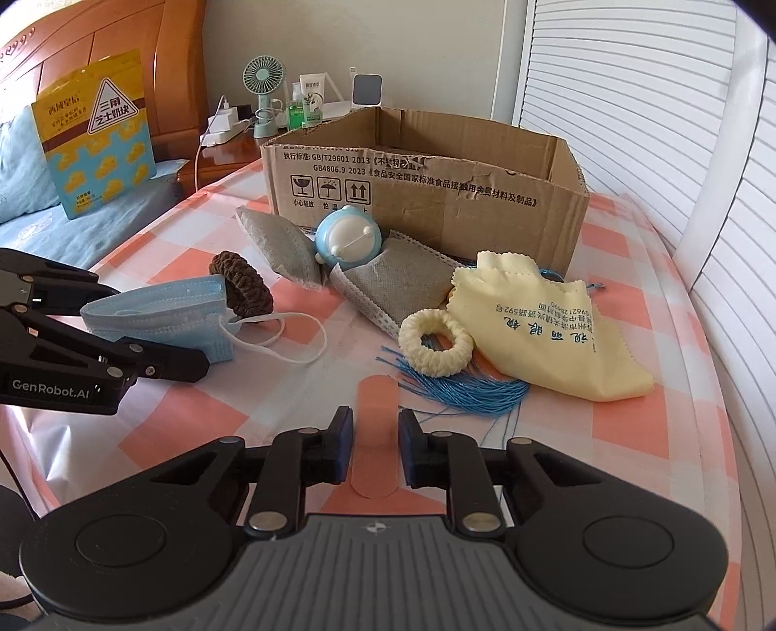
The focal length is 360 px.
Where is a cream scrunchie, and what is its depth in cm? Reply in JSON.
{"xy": [429, 362], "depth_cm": 17.8}
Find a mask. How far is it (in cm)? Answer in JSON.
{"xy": [187, 314], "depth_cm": 15.7}
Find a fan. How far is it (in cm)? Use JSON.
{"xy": [262, 75], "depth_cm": 65.1}
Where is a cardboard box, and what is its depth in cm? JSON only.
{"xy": [464, 185], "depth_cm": 22.1}
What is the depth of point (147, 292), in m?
0.154
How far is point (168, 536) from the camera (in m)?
0.050
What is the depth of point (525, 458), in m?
0.086
